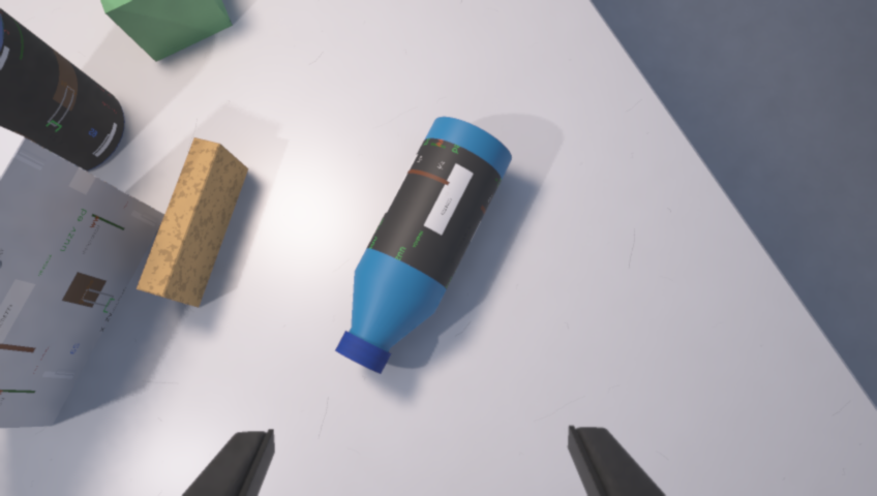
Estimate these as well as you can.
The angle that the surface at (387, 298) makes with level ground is 26 degrees.
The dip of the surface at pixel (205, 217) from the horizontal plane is 90 degrees.
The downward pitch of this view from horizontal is 75 degrees.
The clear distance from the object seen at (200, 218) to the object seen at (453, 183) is 4.0 inches.
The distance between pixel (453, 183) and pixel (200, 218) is 6.2 inches.
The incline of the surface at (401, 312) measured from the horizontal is 44 degrees.
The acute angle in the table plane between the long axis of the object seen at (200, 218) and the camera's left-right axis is 74 degrees.
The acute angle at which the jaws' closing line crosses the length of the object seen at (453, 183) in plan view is 62 degrees.
